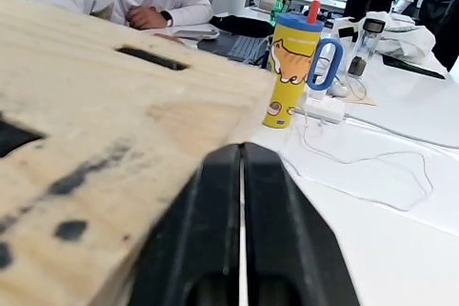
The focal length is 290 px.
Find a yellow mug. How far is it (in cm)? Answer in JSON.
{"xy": [297, 46], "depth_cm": 49.4}
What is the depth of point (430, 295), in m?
0.313
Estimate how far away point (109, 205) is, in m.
0.081
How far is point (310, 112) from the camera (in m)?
0.648
